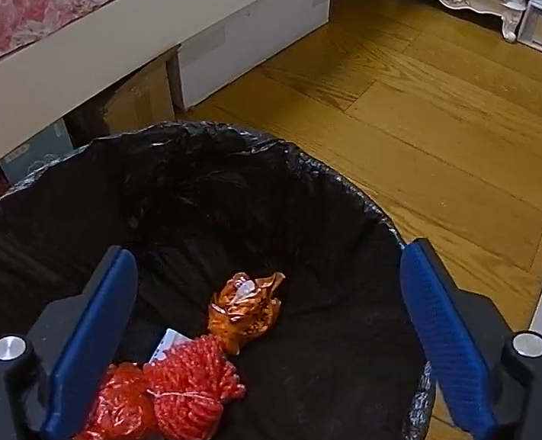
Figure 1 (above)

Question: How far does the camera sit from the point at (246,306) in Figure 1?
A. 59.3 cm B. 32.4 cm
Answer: B

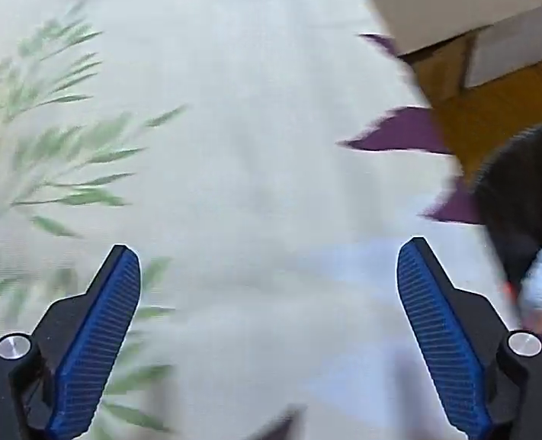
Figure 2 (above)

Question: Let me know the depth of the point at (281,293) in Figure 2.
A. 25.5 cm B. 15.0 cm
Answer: B

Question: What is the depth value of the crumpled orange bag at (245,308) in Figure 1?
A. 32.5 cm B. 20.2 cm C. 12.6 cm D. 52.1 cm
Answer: A

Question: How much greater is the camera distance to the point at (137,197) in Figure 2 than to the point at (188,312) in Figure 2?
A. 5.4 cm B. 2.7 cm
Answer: B

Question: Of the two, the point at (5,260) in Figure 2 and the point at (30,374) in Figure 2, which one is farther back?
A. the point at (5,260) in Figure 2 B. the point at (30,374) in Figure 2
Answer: A

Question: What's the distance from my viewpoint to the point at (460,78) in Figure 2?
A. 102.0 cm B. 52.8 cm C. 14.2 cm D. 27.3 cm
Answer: A

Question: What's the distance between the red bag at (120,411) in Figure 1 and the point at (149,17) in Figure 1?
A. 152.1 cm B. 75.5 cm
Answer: B

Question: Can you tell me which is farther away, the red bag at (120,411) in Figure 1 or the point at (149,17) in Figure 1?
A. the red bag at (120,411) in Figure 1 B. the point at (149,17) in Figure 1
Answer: B

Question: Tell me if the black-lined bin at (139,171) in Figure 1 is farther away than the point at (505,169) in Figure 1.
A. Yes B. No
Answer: B

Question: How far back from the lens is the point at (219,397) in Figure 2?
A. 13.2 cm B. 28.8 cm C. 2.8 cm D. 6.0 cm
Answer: A

